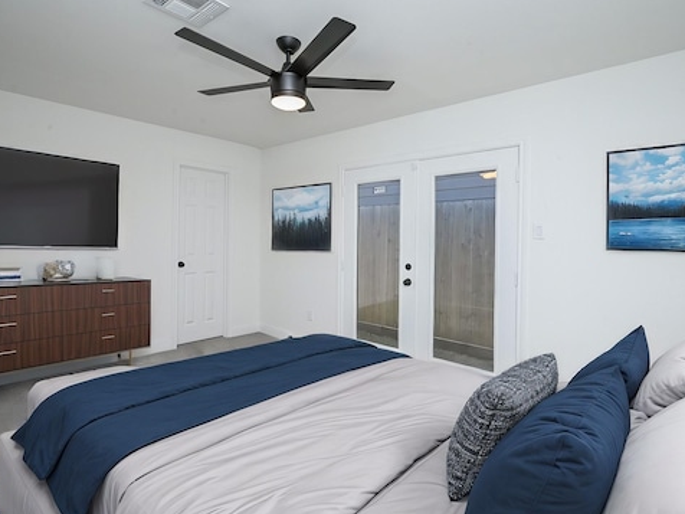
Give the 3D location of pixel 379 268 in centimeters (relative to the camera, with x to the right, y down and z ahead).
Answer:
(40, 12, 444)

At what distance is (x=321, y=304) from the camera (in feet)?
16.2

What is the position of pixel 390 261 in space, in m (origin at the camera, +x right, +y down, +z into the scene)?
(0.51, 0.04, 4.32)

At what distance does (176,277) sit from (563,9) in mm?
4416

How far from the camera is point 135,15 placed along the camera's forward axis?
2402 mm

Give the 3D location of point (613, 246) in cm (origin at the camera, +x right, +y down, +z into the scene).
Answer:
(196, -7, 292)

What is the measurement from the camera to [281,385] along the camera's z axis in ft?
6.03

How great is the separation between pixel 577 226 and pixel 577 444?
2.81m

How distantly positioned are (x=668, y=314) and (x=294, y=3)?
3075 millimetres

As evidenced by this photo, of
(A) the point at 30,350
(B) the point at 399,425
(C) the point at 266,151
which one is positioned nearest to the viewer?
(B) the point at 399,425

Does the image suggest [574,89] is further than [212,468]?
Yes

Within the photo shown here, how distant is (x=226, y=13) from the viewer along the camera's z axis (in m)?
2.36

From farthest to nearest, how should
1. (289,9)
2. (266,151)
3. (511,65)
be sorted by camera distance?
1. (266,151)
2. (511,65)
3. (289,9)

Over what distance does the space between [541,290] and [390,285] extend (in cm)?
151

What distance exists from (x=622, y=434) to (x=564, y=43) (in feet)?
8.41

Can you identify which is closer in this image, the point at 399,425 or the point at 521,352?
the point at 399,425

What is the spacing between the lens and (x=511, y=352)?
3475 mm

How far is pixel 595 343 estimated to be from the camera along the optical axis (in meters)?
3.04

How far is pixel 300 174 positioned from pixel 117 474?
428cm

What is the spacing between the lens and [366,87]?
2480 mm

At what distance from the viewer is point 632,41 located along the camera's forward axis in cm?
253

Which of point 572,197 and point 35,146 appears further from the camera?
point 35,146

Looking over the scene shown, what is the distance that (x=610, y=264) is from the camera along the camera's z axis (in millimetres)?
2955
